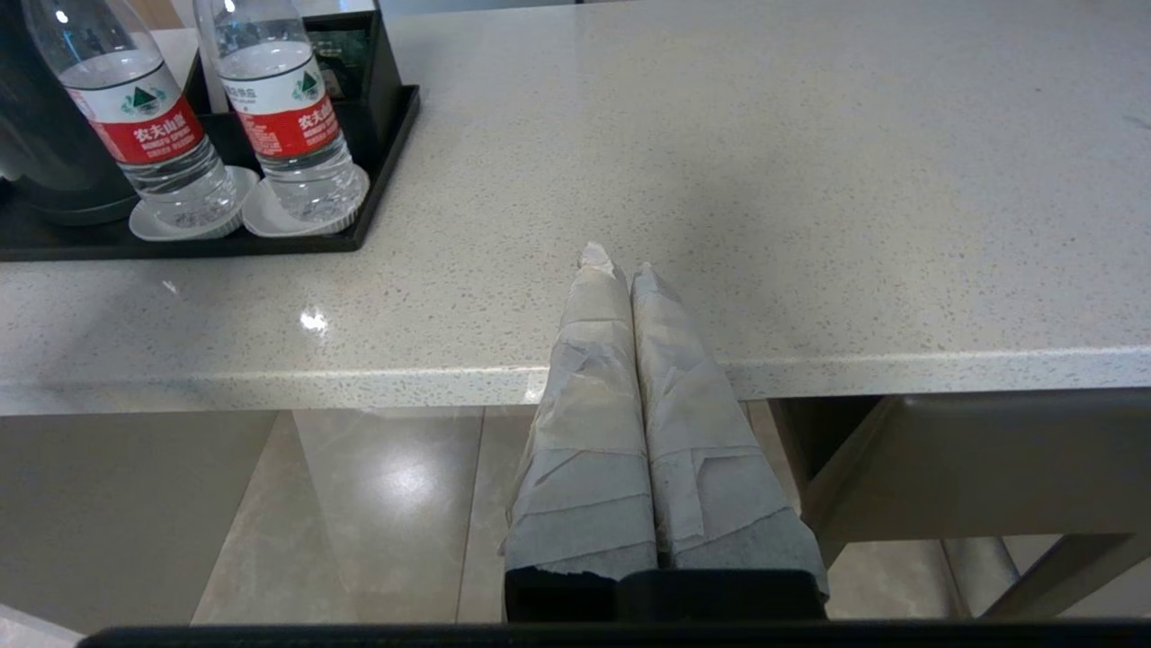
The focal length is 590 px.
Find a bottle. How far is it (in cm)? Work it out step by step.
Location: (254, 37)
Edge pixels: (241, 120), (323, 86)
Size in the image = √((323 − 241)² + (120 − 86)²) = 89 px
Real size ≈ 6.0 cm
Distance from the camera = focal length × real size / size in the image = 590 × 6.0 / 89 = 39.8 cm
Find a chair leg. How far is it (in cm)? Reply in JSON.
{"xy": [1084, 561], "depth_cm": 63.8}
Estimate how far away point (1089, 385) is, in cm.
37.1
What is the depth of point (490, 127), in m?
0.559
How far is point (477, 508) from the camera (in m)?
1.183
